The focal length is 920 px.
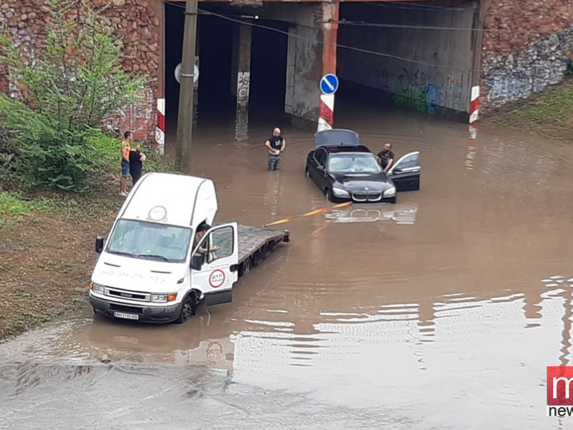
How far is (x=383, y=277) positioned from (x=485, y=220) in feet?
16.6

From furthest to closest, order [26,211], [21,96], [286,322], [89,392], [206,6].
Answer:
[206,6] → [21,96] → [26,211] → [286,322] → [89,392]

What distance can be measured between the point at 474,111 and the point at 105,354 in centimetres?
2296

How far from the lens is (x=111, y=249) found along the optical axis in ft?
48.0

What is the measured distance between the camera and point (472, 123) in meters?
33.3

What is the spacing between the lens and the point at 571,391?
41.8 feet

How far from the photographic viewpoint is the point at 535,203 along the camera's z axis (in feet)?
75.0

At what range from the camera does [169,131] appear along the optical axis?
31.1 m

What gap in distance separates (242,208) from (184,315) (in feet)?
23.9

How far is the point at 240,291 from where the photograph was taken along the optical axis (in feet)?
52.7

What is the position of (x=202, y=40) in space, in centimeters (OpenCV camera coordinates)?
(-429, -891, 4689)

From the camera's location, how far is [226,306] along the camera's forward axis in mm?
15405

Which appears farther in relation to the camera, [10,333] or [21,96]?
[21,96]

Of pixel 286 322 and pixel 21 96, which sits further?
pixel 21 96

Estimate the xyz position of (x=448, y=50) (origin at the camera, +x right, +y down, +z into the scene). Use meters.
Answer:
(6.07, -6.14, 34.50)

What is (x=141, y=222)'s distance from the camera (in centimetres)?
1499

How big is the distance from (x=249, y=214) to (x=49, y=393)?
980 centimetres

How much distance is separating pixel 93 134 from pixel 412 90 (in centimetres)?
1930

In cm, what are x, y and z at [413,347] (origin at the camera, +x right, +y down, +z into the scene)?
(191, 199, 1381)

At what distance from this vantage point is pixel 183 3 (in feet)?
95.2

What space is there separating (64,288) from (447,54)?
2272cm

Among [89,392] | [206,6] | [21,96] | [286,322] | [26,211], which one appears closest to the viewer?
[89,392]

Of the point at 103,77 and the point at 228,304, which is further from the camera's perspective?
the point at 103,77
